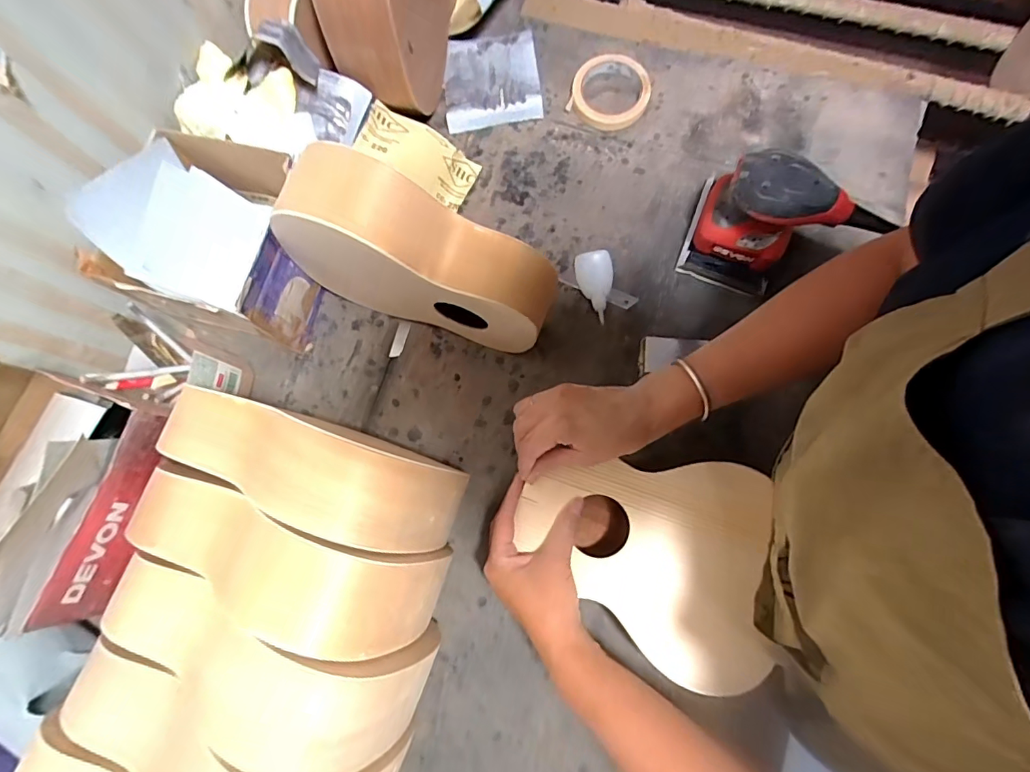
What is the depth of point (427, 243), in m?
0.454
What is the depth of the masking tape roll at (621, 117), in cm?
63.6
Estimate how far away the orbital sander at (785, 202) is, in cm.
53.2
